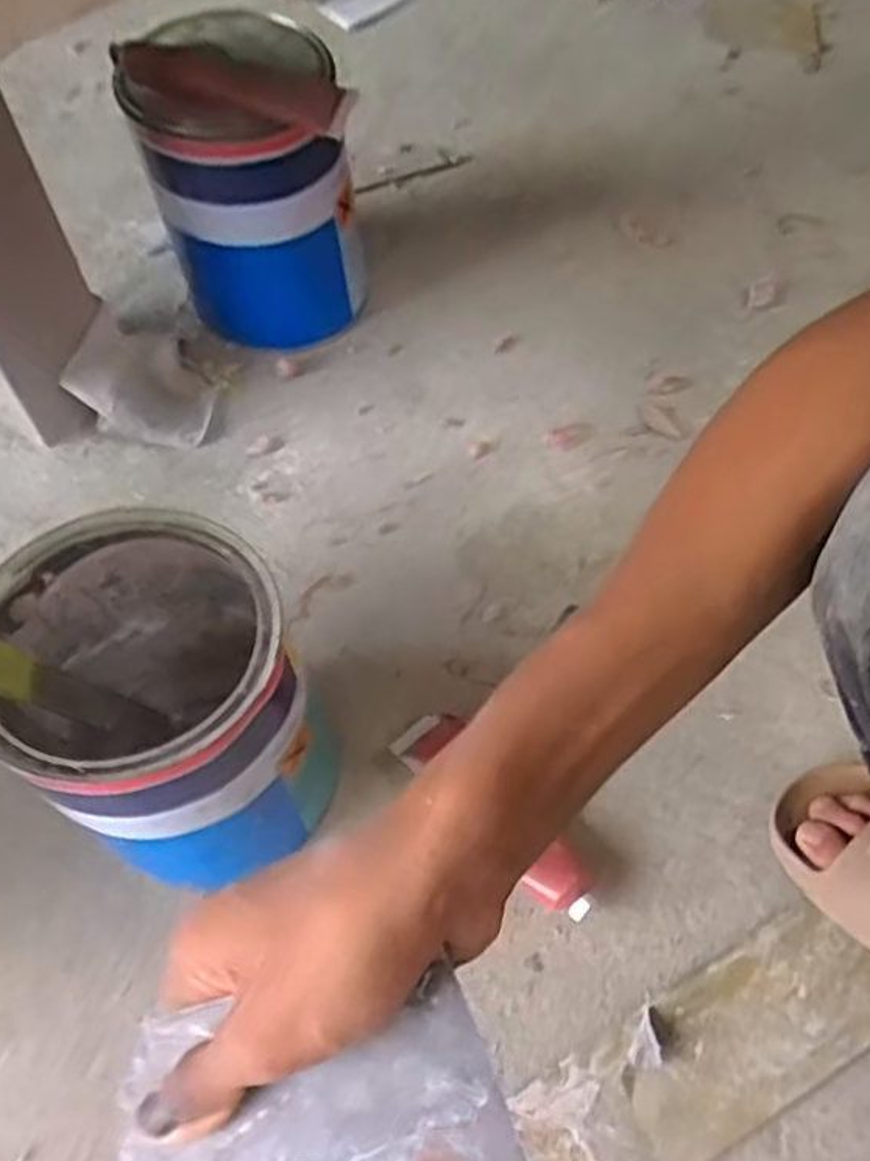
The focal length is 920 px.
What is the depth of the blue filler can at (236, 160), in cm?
76.9
